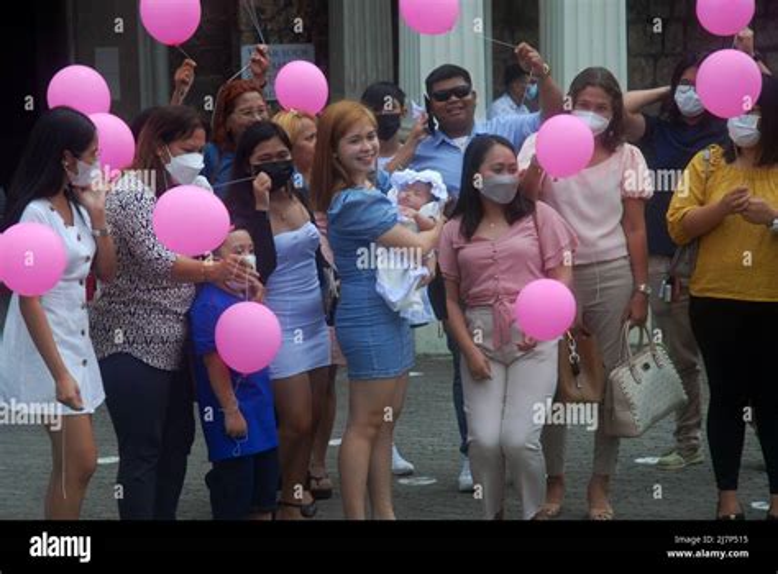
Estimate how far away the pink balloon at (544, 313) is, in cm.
703.9
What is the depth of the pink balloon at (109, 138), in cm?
687.5
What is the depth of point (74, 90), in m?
7.336
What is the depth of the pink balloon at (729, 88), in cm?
728.5
